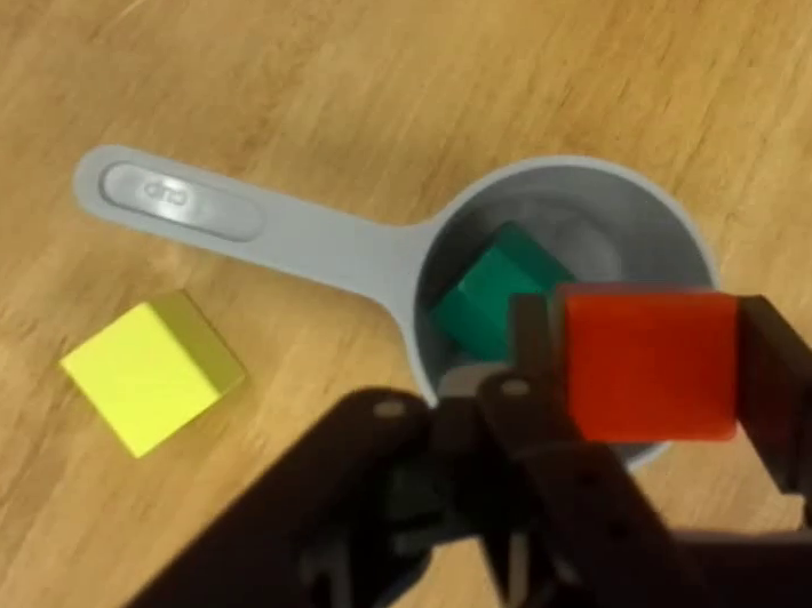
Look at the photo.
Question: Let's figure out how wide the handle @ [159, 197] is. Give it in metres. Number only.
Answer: 0.018

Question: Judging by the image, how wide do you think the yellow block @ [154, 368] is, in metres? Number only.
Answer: 0.038

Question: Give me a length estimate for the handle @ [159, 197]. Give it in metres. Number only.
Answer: 0.087

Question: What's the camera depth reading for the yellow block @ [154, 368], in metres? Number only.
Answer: 0.231

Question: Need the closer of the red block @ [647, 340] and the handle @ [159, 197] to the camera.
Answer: red block

